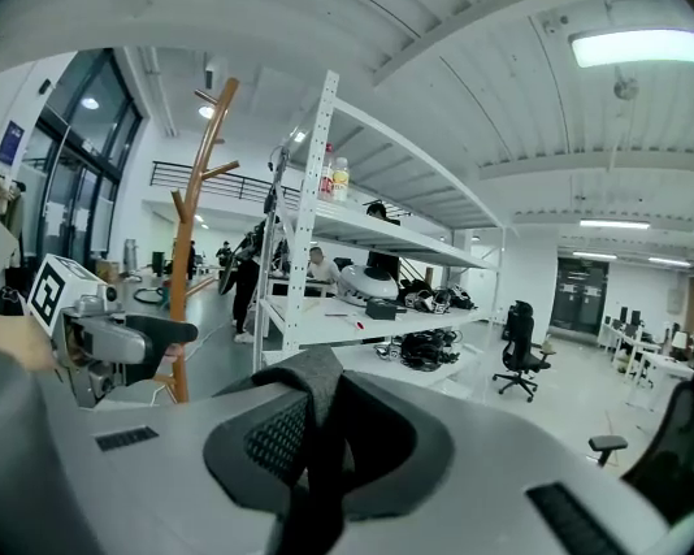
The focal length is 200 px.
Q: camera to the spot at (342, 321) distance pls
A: 0.82 meters
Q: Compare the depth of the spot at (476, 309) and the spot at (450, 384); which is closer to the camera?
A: the spot at (476, 309)
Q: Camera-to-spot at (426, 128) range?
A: 1.77 meters
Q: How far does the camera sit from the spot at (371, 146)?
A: 0.85 meters
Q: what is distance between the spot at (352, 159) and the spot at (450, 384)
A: 2.36 meters
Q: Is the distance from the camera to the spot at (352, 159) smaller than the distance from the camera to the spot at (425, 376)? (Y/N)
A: Y
